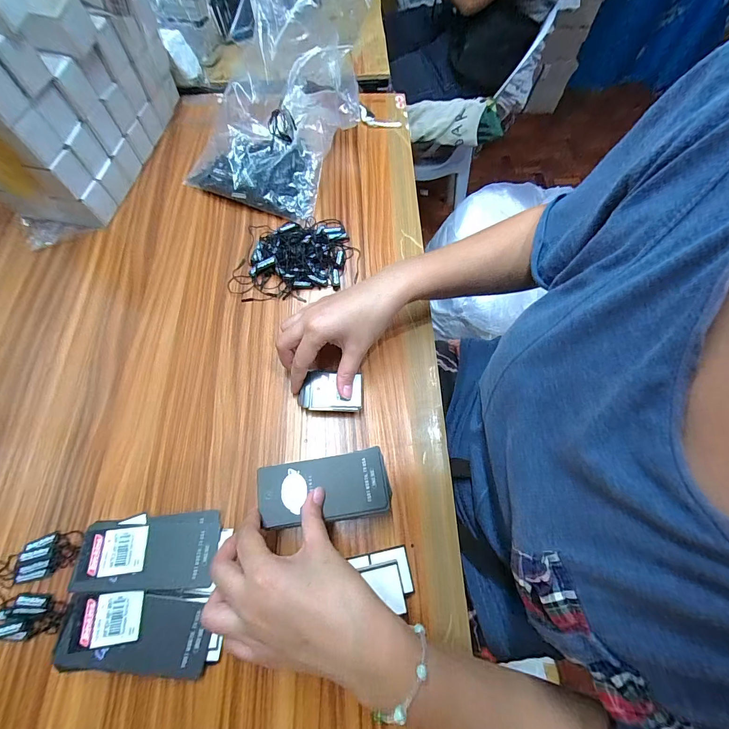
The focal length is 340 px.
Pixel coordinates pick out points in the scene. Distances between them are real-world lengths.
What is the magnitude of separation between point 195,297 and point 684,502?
0.452 metres

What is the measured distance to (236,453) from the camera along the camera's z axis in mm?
339

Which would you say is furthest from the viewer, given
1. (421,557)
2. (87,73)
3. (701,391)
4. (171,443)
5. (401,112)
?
(401,112)

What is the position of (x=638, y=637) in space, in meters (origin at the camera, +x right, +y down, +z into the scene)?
(0.124, 0.123, 0.156)

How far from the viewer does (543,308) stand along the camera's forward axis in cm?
24.6

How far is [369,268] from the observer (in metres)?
0.429

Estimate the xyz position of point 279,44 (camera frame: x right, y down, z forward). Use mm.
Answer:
(-114, -429, 454)

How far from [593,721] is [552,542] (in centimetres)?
14.0

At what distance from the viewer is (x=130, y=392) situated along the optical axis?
36.6 centimetres

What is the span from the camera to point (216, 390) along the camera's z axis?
0.362m

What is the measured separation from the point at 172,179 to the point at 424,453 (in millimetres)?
506

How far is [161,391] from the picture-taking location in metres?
0.365

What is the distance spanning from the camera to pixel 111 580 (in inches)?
10.94

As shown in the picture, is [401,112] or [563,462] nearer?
[563,462]

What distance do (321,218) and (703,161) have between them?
385 mm

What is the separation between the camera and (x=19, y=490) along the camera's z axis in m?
0.327

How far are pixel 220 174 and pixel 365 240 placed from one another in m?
0.211

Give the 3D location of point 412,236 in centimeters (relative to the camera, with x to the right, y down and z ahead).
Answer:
(6.3, -16.9, 45.0)

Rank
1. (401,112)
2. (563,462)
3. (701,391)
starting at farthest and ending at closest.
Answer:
(401,112) → (563,462) → (701,391)

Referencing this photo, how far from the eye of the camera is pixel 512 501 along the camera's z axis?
24.3 centimetres

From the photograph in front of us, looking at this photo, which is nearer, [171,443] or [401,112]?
[171,443]

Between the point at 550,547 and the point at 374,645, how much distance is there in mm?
118

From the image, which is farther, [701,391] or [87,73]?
[87,73]
